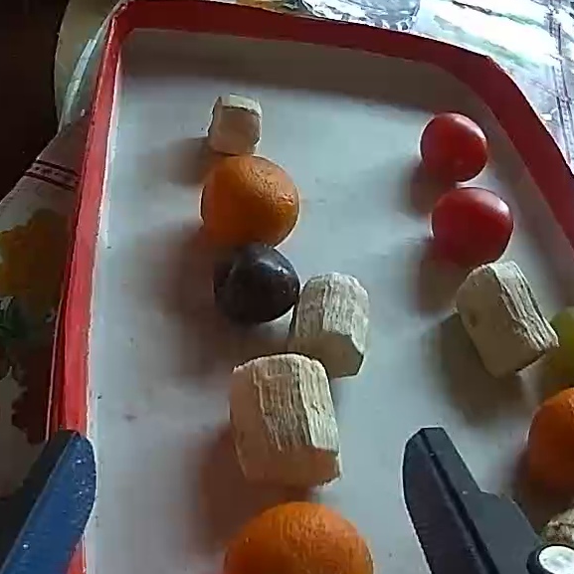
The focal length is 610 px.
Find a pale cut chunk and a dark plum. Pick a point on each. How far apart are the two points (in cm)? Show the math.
Pale cut chunk: at (285, 432), depth ≈ 15.1 cm
Dark plum: at (255, 283), depth ≈ 18.5 cm
Difference across the image ≈ 3.8 cm
Depth difference = 18.5 − 15.1 = 3.4 cm
Distance = √(difference across the image² + depth difference²) = √(3.8² + 3.4²) = 5.1 cm
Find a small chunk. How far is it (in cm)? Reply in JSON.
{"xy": [235, 123], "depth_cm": 23.7}
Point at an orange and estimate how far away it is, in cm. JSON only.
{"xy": [296, 571], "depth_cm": 12.1}
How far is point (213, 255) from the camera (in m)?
0.216
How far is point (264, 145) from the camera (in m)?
0.260
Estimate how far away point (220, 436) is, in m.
0.173
